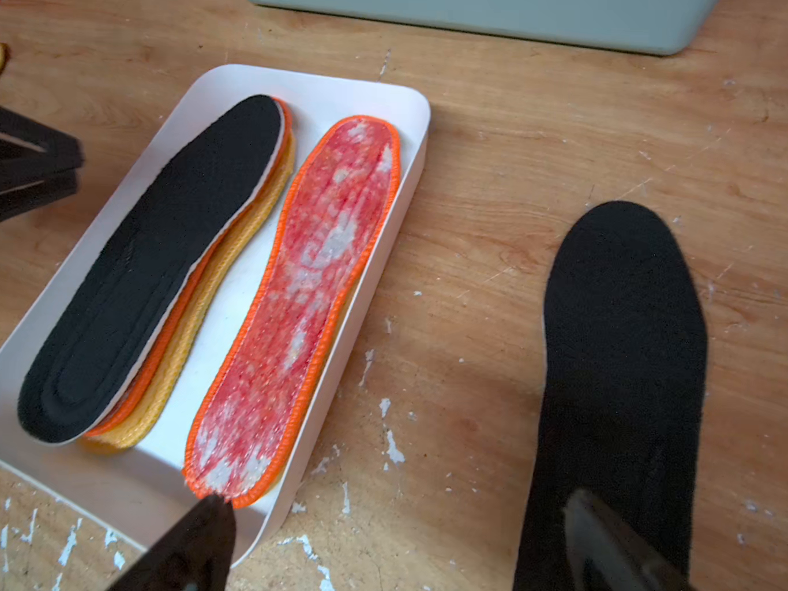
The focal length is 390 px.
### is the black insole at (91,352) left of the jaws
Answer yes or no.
yes

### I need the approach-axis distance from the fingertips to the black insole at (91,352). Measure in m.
0.123

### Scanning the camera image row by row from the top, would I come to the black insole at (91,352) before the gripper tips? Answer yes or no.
yes

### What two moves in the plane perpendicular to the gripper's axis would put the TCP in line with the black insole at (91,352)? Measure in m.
0.178 to the left, 0.042 down

